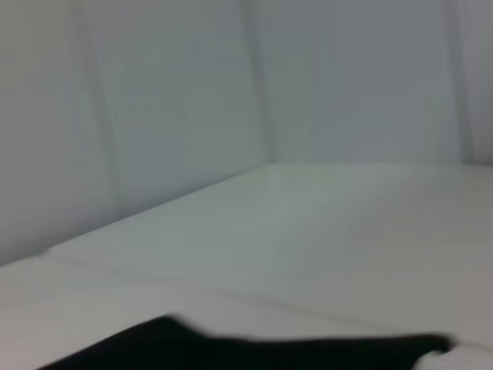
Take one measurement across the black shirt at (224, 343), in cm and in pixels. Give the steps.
Physical size ≈ 28.7 cm
Opposite edges: (95, 343), (456, 343)
Size in the image = 456 - 95 = 361 px
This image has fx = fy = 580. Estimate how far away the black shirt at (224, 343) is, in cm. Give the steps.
Distance = focal length · physical size / size in the image = 580 · 28.7 / 361 = 46.1 cm
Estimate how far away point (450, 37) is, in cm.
94.7
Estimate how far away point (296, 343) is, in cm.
45.3
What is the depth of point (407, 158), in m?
1.06
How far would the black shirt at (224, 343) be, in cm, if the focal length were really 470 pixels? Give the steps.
Distance = focal length · physical size / size in the image = 470 · 28.7 / 361 = 37.4 cm
